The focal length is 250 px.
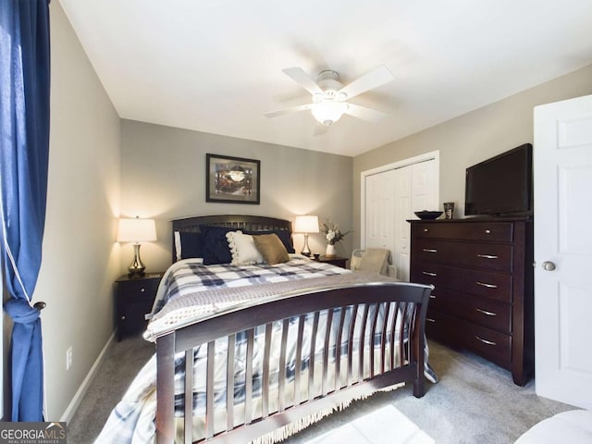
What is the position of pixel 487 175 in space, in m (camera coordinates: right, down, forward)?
(1.79, -0.44, 2.37)

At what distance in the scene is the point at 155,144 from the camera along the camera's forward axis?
125 inches

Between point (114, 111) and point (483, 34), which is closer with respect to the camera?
point (483, 34)

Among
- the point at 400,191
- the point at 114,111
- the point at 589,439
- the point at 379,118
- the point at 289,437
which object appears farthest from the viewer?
the point at 400,191

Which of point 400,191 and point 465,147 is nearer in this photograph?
point 465,147

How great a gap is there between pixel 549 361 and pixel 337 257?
2476 mm

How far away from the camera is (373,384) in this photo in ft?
5.06

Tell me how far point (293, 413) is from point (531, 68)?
9.73 ft

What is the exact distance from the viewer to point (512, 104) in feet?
7.84

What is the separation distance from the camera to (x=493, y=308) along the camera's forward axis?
206 cm

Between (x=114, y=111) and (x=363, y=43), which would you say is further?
(x=114, y=111)

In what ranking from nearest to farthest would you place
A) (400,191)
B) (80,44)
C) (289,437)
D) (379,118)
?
1. (289,437)
2. (80,44)
3. (379,118)
4. (400,191)

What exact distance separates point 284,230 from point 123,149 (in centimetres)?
222

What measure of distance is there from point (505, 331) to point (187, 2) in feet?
10.2

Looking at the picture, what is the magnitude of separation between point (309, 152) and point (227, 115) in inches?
64.0

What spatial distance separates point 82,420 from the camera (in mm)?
1529

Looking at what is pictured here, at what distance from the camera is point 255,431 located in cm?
120

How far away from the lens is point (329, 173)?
14.2ft

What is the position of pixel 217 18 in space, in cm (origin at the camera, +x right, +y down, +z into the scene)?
(-47, -123, 153)

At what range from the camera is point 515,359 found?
190 cm

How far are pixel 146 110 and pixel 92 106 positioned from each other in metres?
0.89

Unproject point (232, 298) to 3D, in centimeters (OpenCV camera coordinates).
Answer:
(-35, 43, 142)

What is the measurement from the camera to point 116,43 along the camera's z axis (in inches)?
68.5
